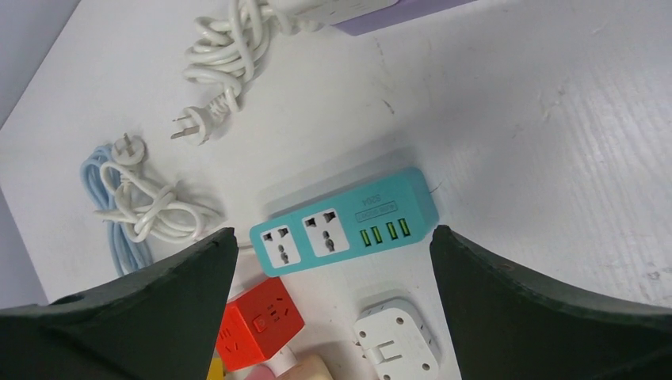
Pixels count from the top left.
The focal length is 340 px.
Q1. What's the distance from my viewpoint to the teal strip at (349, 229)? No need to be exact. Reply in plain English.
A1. The distance from the camera to the teal strip at (349, 229) is 25 centimeters.

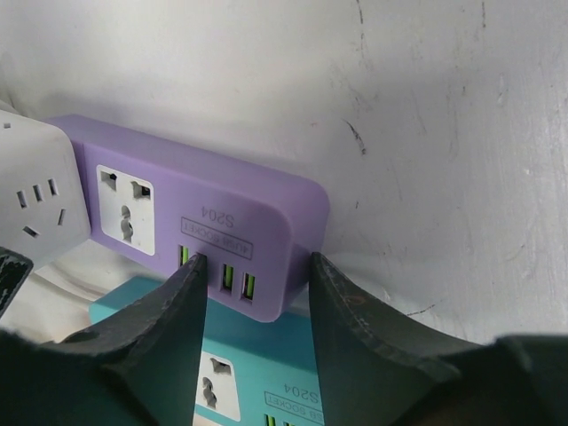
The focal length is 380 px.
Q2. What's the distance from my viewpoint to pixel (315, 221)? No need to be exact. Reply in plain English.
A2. The distance from the camera to pixel (315, 221) is 14 centimeters.

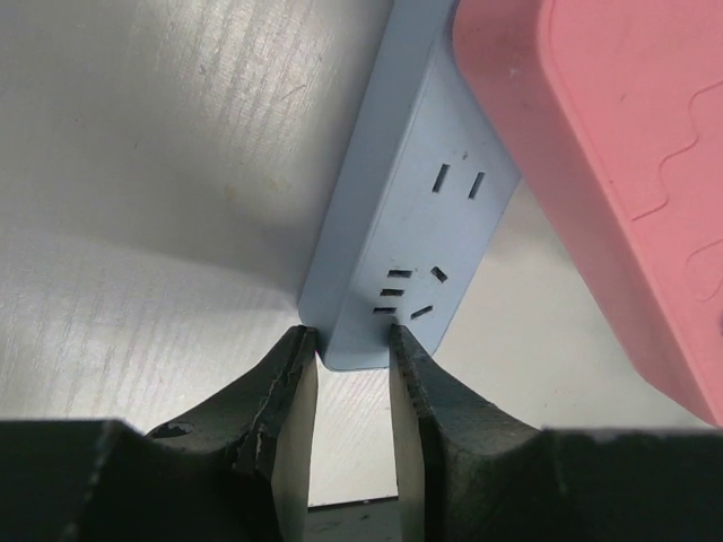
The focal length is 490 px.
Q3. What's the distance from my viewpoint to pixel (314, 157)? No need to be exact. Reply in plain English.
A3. The distance from the camera to pixel (314, 157) is 14 centimeters.

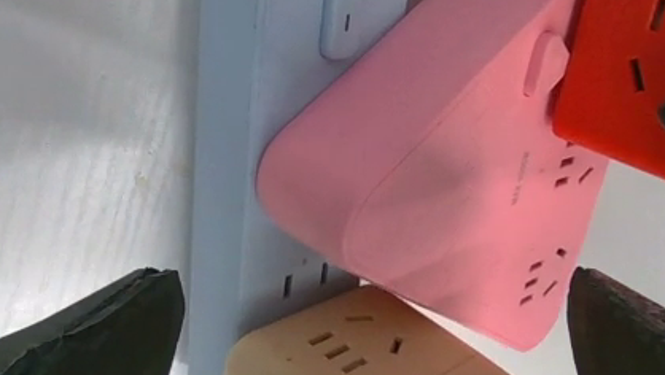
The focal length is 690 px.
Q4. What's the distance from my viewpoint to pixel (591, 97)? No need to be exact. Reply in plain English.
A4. The distance from the camera to pixel (591, 97) is 16 centimeters.

